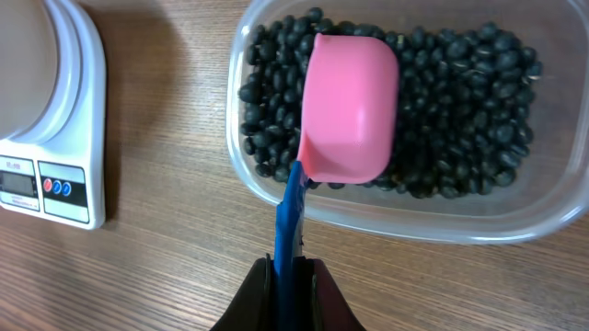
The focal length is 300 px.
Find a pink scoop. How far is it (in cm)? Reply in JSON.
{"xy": [332, 90], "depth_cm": 12.0}
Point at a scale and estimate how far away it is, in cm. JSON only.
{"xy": [51, 180], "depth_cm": 28.7}
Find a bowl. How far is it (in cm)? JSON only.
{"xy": [526, 210], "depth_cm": 11.8}
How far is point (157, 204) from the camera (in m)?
0.27
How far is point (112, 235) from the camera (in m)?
0.29
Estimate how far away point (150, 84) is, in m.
0.27
